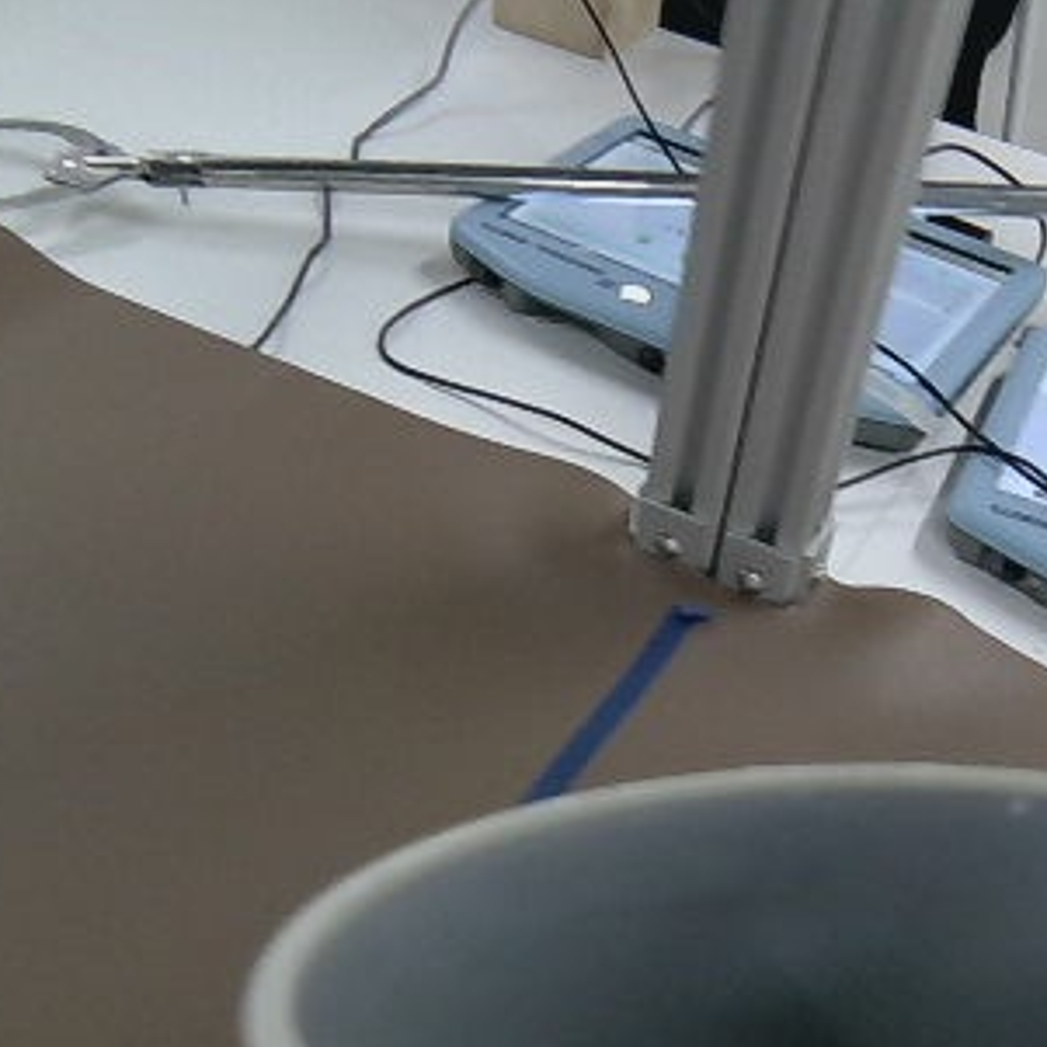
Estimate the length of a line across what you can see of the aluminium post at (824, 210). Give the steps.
Real size ≈ 6.3 cm
Edge pixels: (700, 176), (901, 231)
Size in the image = sqrt((901 - 700)^2 + (231 - 176)^2) = 208 px
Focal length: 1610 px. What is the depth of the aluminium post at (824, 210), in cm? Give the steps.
Depth = focal length * real size / size in the image = 1610 * 6.3 / 208 = 48.8 cm
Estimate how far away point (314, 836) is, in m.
0.466
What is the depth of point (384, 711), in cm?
50.8
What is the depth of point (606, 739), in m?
0.514
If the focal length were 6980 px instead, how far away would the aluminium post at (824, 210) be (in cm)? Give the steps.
Depth = focal length * real size / size in the image = 6980 * 6.3 / 208 = 211.4 cm
